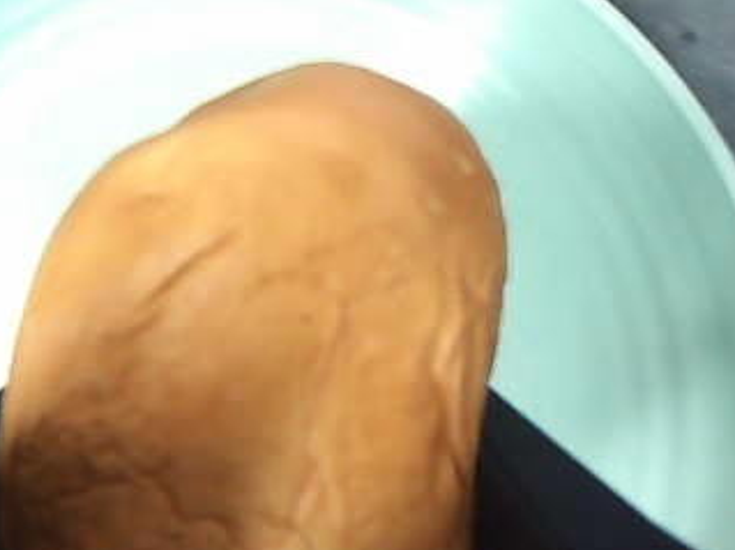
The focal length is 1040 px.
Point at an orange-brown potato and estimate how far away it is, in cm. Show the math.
Location: (256, 355)
Opposite edges: (8, 388), (485, 388)
Span in the image = 485 − 8 = 477 px
Real span ≈ 4.2 cm
Distance from the camera = focal length × real span / span in the image = 1040 × 4.2 / 477 = 9.2 cm
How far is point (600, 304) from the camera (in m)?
0.194
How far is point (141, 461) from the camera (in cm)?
8.3
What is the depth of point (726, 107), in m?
0.204
